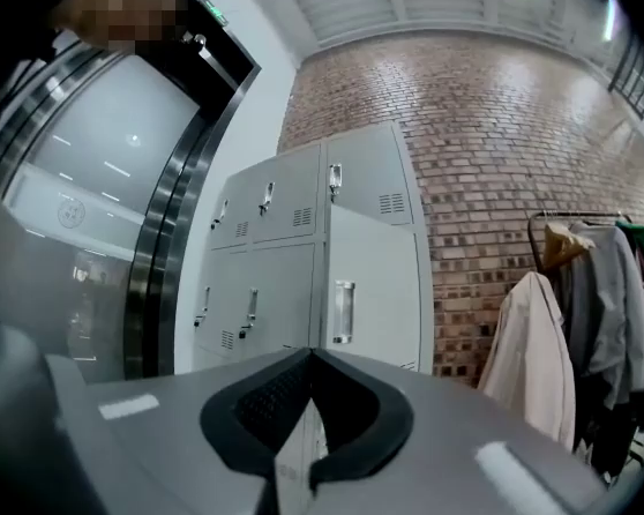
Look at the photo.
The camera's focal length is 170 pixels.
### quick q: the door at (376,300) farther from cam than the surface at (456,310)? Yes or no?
no

